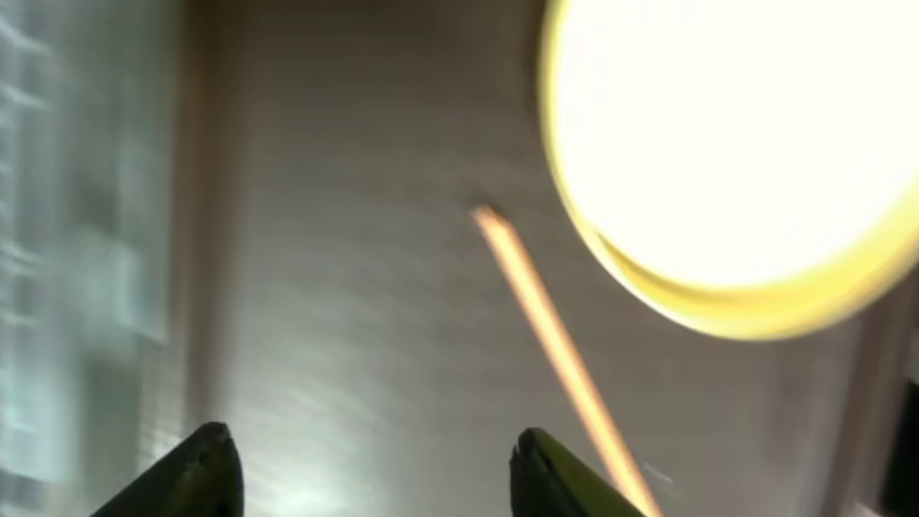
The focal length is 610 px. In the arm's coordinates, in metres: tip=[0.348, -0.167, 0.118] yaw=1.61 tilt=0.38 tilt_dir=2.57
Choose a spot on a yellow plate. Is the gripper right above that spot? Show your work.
Yellow plate: at (783, 308)
Spot straight below the gripper: (295, 286)
Gap right in the picture ~ 0.191 m
Gap up in the picture ~ -0.012 m
Picture right, in the arm's axes = (cos(yaw), sin(yaw)) = (cos(1.61), sin(1.61)) = (-0.039, 0.999)
Picture up, in the arm's axes = (-sin(yaw), cos(yaw)) = (-0.999, -0.039)
Move = gap right * picture right + gap up * picture up = 0.191 * (-0.039, 0.999) + (-0.012) * (-0.999, -0.039) = (0.005, 0.191) m
New position = tip + move = (0.348, -0.167) + (0.005, 0.191) = (0.353, 0.024) m
Distance to move = sqrt(0.005**2 + 0.191**2) = 0.191 m
Lined up (within 0.02 m)? 0.191 >= 0.02, so no
